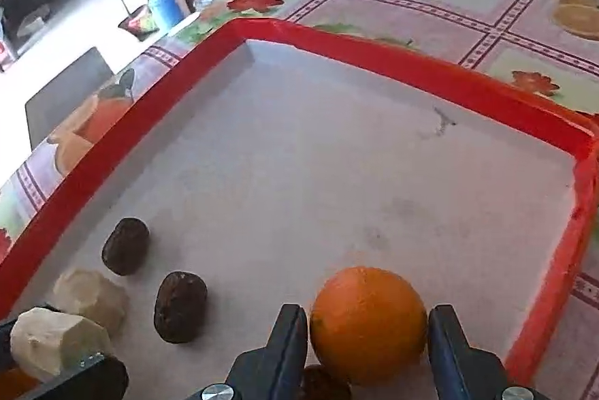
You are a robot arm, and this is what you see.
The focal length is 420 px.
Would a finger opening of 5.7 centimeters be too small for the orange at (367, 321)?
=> nope
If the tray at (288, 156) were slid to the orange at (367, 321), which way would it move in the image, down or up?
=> down
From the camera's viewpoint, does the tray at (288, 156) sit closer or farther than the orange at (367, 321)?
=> farther
